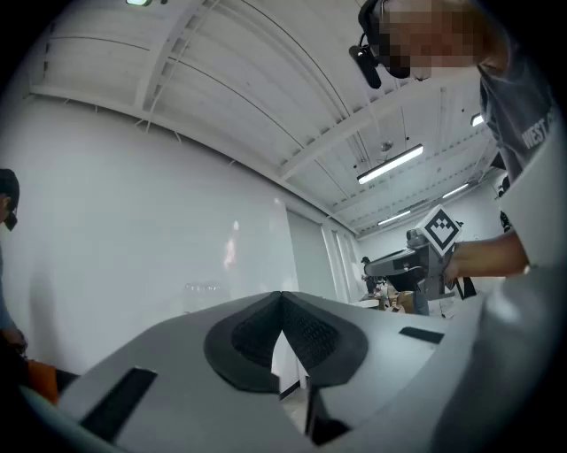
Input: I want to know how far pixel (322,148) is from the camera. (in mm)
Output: I'd say 1350 millimeters.
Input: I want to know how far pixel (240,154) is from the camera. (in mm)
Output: I'd say 1338 millimeters.
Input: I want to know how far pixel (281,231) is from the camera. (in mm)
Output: I'd say 1625 millimeters.
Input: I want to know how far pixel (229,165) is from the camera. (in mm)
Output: I'd say 1426 millimeters.
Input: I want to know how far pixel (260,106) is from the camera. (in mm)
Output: I'd say 1010 millimeters.
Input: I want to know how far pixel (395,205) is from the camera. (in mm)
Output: I'd say 3132 millimeters.
